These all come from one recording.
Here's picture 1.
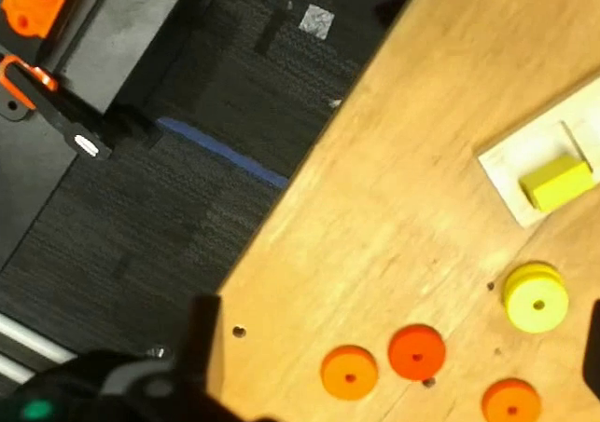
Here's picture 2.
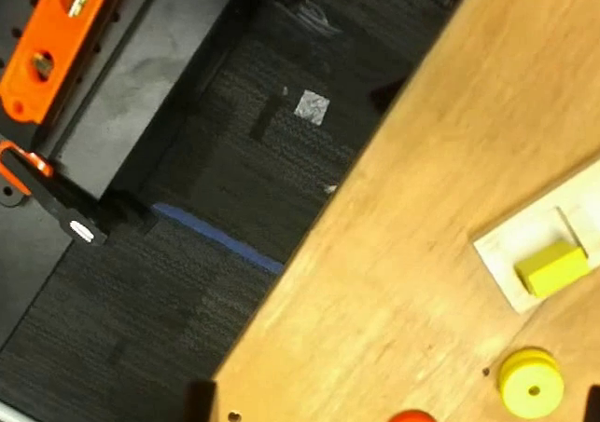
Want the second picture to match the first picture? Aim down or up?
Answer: down
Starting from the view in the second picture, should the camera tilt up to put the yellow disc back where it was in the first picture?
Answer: no
